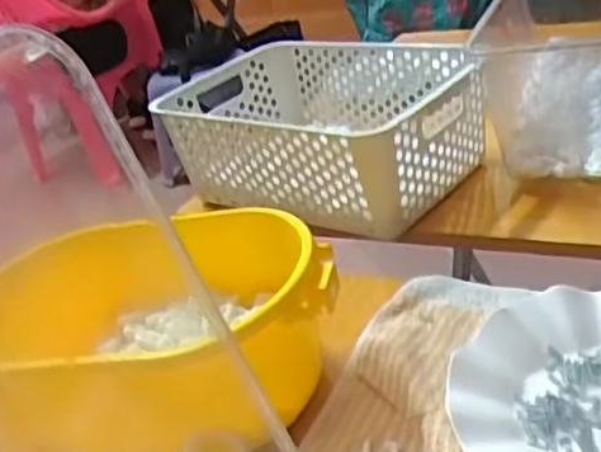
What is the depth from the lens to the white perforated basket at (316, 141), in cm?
78.1
